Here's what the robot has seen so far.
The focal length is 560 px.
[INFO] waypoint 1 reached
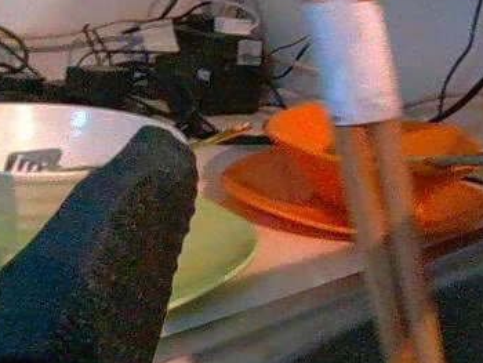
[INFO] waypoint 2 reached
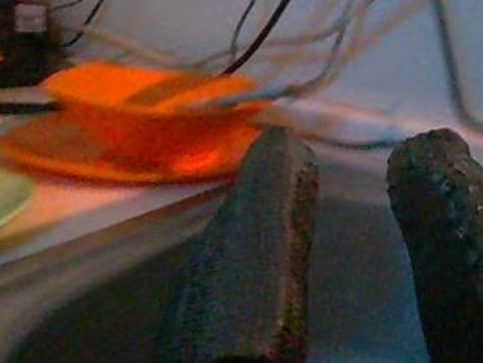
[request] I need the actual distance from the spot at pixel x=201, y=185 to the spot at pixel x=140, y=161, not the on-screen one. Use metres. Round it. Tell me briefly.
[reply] Close to 0.05 metres.
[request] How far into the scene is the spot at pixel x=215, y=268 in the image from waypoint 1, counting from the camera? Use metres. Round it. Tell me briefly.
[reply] That's 0.31 metres.
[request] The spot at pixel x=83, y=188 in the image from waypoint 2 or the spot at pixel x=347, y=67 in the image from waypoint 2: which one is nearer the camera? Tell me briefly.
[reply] Should be the spot at pixel x=83, y=188 in the image from waypoint 2.
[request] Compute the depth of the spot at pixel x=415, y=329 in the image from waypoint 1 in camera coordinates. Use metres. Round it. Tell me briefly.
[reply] 0.13 metres from the camera.
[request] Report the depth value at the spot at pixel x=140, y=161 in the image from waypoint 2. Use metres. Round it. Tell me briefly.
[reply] About 0.44 metres from the camera.
